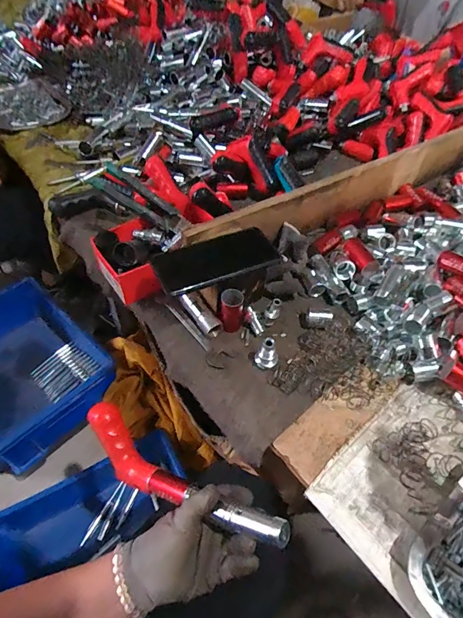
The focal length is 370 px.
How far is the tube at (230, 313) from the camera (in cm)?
49.9
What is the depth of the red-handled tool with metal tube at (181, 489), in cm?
42.6
